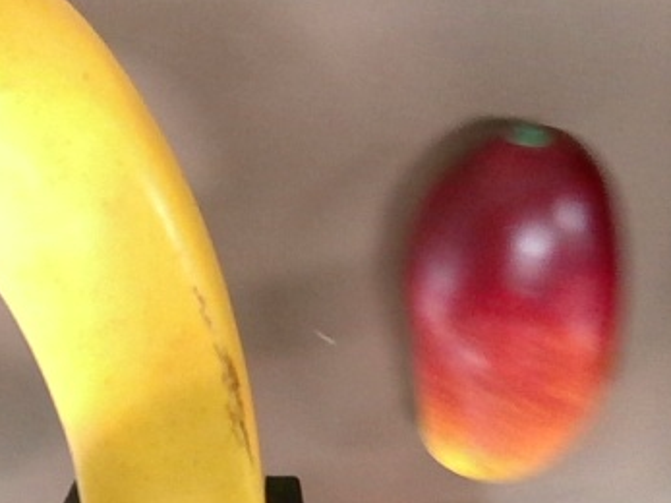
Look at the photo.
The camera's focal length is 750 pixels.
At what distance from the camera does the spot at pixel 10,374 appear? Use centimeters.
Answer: 26 centimeters
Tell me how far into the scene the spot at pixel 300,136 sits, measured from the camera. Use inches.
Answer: 9 inches
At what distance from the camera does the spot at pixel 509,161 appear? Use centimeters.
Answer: 21 centimeters
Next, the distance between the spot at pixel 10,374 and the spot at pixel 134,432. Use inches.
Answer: 7 inches
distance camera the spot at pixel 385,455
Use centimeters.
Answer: 30 centimeters
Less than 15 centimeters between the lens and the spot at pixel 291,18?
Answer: No
